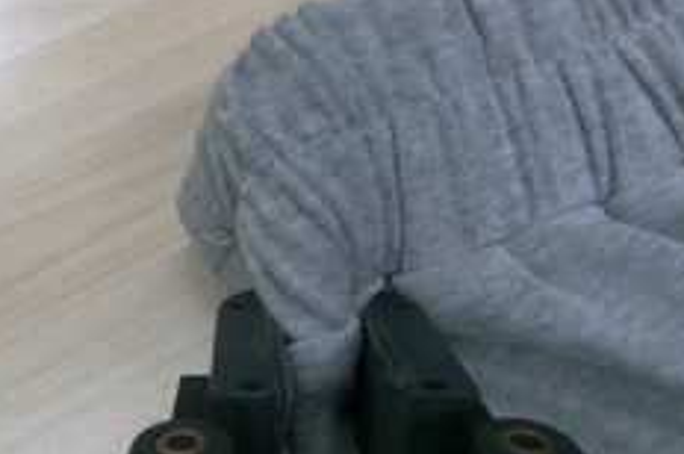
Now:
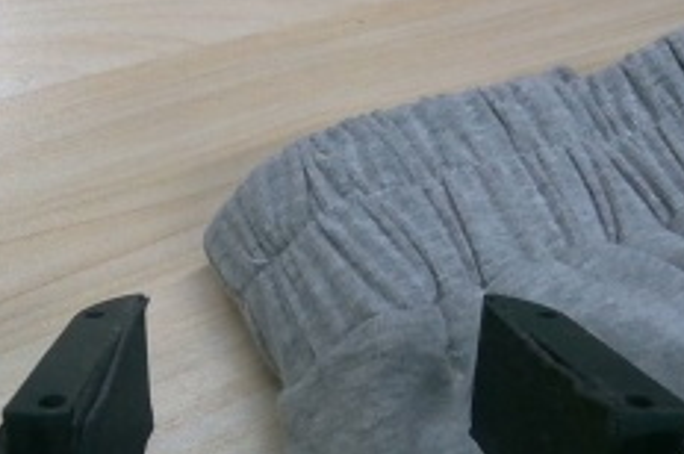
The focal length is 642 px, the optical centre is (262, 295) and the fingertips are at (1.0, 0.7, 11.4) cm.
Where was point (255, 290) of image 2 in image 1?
[230, 271]
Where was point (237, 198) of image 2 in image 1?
[193, 165]
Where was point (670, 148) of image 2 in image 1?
out of view
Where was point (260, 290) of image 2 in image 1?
[235, 272]
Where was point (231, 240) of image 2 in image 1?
[198, 214]
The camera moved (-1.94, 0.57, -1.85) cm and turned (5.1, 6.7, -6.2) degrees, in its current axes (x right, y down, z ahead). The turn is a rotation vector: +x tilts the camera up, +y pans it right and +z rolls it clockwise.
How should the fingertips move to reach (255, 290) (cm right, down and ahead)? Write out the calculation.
Same point in image 1: (230, 271)
Lens distortion: small
Without the rotation = (230, 271) rotated by (-5.1, -6.7, 6.2) degrees = (154, 321)
Disparity in x = 154 - 255 = -101 px
Pixels from centre = 154 - 262 = -108 px
Depth = (focal length · move right - pixels from centre · move ahead) / disparity = (642 · (-1.94) - (-108) · (-1.85)) / (-101) = (-1245.48 - 199.8) / (-101) = -1445.28 / (-101) = 14.3 cm
Right of the camera = (x - centre x) · depth / focal length = (255 - 262) · 14.3 / 642 = -0.2 cm
Down from the camera = (y - centre y) · depth / focal length = (290 - 295) · 14.3 / 642 = -0.1 cm
Offset = (right, down, depth) - fingertips = (-0.2, -0.1, 14.3) - (1.0, 0.7, 11.4) = (-1.2, -0.8, 2.9) cm
Would the fingertips close on that exact spot? no
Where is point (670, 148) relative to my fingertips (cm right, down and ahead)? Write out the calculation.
Same point in image 1: out of view, so can't triangulate
Depth ≈ 19.3 cm
Right of the camera ≈ 12.4 cm
Down from the camera ≈ -4.5 cm
Offset = (right, down, depth) - fingertips = (12.4, -4.5, 19.3) - (1.0, 0.7, 11.4) = (11.4, -5.2, 7.9) cm
Would the fingertips close on that exact spot? no
